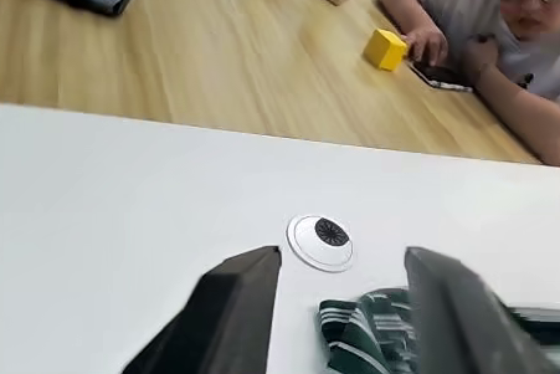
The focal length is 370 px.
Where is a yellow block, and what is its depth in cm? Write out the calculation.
Position in the image: (386, 49)
Endpoints: (369, 41), (401, 59)
Span in the image = sqrt((401 - 369)^2 + (59 - 41)^2) = 37 px
True span: about 6.6 cm
Distance = focal length * true span / span in the image = 370 * 6.6 / 37 = 66.0 cm
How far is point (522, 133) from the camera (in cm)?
72.2
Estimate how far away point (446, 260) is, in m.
0.081
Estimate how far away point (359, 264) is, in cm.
29.6
